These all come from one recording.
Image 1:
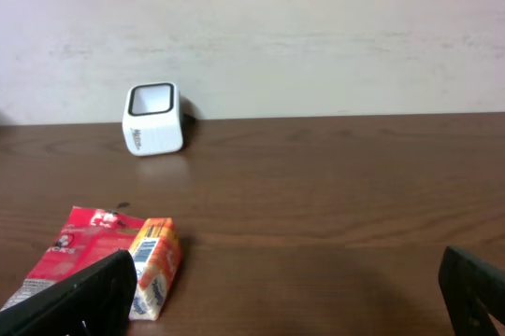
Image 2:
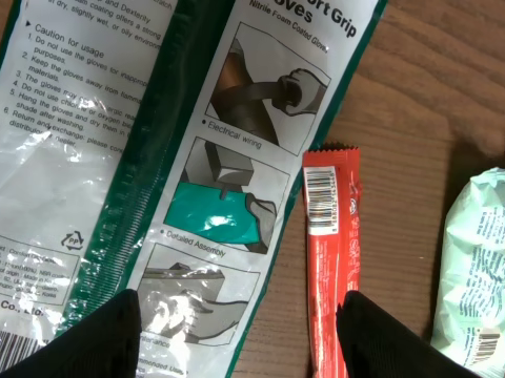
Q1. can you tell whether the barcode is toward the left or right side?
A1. right

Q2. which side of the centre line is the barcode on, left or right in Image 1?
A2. left

